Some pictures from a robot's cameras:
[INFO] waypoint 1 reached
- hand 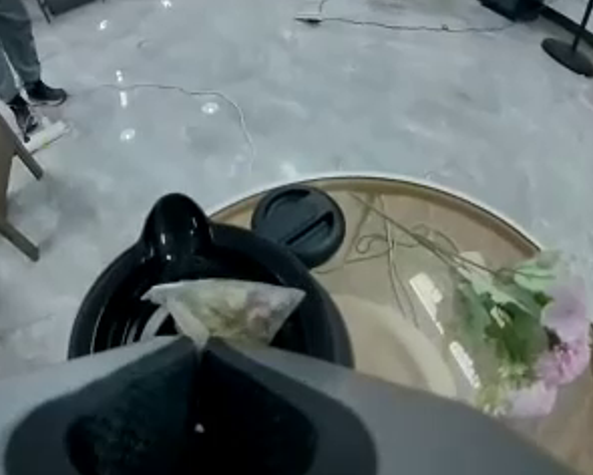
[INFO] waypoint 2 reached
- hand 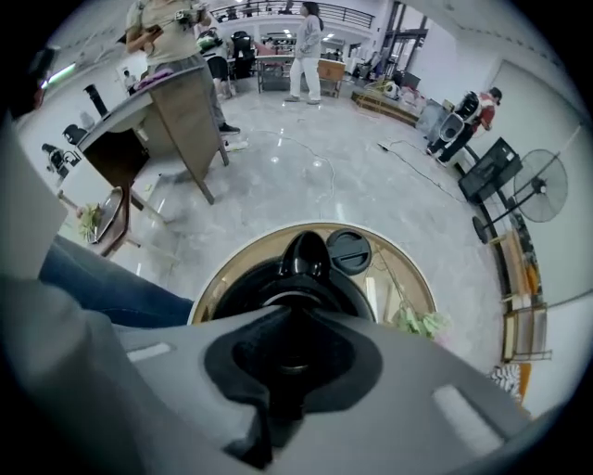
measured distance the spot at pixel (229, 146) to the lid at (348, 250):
1.493 m
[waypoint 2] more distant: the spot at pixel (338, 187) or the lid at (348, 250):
The spot at pixel (338, 187)
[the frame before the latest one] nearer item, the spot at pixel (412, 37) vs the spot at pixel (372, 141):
The spot at pixel (372, 141)
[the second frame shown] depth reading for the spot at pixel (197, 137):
0.593 m
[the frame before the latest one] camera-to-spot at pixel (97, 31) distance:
1.626 m
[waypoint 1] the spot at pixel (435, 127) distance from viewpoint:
1.148 m
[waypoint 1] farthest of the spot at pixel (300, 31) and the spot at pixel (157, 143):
The spot at pixel (300, 31)
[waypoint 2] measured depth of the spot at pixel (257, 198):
0.915 m
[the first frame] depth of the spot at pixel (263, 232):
0.286 m
